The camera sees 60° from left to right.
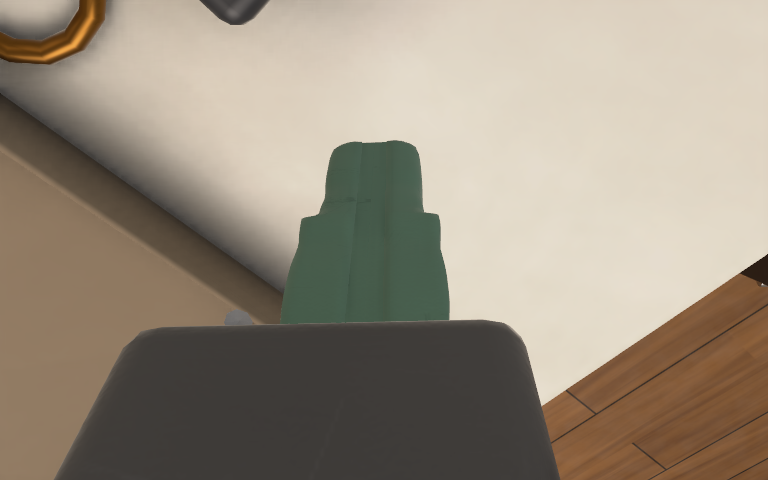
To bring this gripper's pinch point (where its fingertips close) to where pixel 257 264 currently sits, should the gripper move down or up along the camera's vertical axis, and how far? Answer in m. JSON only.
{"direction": "down", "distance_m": 0.027}

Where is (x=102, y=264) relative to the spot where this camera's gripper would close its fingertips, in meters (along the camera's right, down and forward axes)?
(-0.105, 0.027, 0.083)

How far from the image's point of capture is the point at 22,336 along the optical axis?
0.270 m

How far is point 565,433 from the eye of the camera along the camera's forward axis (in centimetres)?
135.1

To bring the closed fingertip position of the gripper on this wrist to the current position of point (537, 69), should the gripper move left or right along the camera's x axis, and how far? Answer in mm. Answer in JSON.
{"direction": "right", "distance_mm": 51}

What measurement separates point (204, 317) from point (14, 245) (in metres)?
0.074

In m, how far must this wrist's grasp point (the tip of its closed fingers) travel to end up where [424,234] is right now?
0.048

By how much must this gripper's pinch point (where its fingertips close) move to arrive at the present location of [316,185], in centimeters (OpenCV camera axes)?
(-2.2, -0.2, 6.7)

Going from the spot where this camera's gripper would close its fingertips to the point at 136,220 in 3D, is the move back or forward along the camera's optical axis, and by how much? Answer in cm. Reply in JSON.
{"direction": "forward", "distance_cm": 5.5}

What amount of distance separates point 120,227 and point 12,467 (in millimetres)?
172

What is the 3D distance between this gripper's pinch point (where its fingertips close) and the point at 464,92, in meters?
0.064

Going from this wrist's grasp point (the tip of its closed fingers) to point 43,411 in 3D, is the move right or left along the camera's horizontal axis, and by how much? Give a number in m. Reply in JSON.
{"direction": "left", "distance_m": 0.149}

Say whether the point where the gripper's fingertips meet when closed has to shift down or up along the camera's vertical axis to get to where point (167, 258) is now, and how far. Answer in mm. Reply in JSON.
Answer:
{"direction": "down", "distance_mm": 24}

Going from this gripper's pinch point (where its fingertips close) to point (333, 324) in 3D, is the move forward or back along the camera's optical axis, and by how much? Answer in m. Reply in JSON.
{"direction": "back", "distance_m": 0.117}

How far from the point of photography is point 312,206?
9.42 inches

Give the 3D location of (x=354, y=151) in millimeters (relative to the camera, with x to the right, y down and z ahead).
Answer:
(-7, -21, 157)

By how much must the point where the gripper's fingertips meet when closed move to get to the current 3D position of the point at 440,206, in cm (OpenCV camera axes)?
(2.2, 0.5, 7.1)

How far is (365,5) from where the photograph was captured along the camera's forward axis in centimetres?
20.2

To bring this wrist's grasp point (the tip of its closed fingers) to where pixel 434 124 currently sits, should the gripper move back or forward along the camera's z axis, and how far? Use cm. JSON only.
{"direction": "forward", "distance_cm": 5.4}

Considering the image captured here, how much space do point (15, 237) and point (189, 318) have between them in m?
0.070
